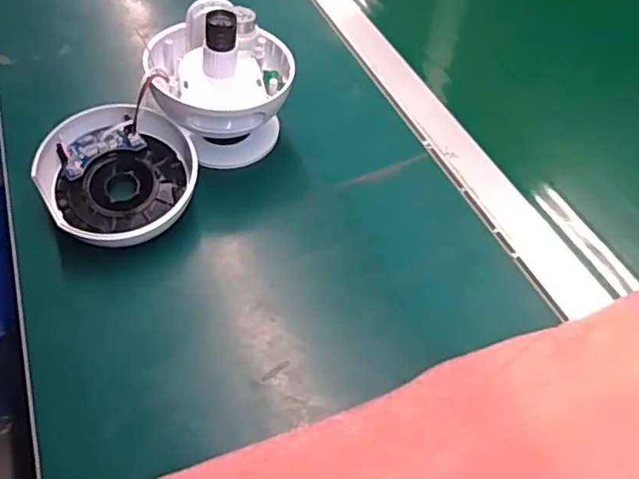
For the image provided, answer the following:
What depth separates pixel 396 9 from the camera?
128.0 centimetres

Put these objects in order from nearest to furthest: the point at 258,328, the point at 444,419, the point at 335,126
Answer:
the point at 444,419 → the point at 258,328 → the point at 335,126

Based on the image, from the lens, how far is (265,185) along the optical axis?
481 mm

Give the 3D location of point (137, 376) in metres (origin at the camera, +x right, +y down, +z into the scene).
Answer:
(-0.114, 0.085, 0.360)

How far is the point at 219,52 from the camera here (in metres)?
0.44

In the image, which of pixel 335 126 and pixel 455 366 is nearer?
pixel 455 366

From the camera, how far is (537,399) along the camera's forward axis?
1.200ft

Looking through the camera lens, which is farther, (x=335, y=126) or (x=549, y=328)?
(x=335, y=126)

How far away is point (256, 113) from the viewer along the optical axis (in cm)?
44.6

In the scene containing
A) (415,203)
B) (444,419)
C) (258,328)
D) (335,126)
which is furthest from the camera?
(335,126)

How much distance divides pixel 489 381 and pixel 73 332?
270 mm

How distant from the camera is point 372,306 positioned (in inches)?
16.60

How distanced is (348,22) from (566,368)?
1.363ft

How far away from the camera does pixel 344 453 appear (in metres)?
0.34

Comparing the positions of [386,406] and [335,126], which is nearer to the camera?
[386,406]

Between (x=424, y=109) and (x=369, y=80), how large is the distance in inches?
2.55

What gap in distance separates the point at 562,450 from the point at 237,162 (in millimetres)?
315

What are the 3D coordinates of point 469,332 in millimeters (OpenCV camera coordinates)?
(102, 63, 406)

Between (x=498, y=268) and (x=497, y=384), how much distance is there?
98 mm

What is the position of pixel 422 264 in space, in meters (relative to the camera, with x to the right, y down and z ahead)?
(0.077, 0.018, 0.444)

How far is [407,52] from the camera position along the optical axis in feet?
4.28

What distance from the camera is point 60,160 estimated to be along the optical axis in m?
0.44

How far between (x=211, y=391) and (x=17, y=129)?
321mm
